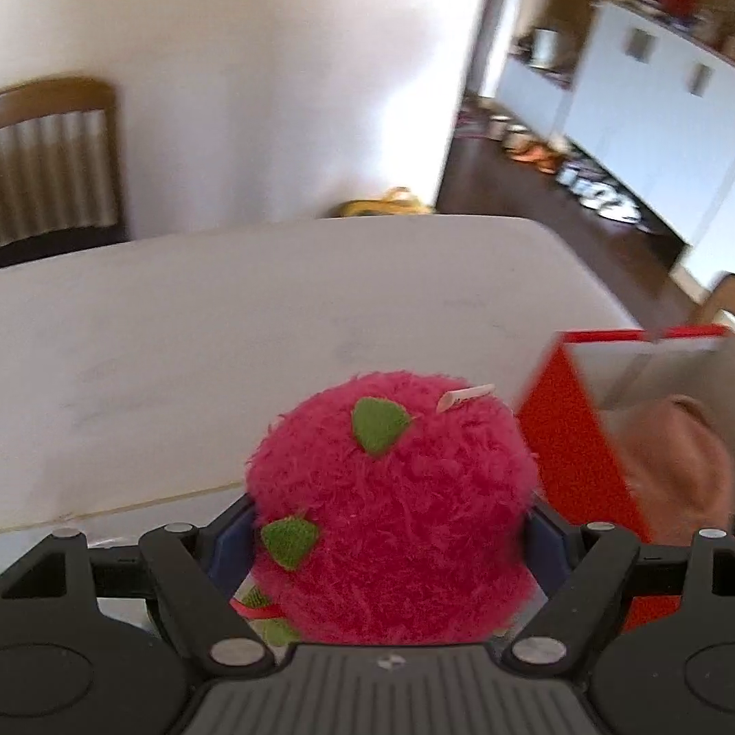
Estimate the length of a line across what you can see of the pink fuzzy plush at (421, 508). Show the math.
Actual size ~ 6.9 cm
Edge pixels: (257, 508), (527, 508)
Apparent size = 527 - 257 = 270 px
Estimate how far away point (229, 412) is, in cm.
39.6
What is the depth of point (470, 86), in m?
2.875
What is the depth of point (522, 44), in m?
2.512
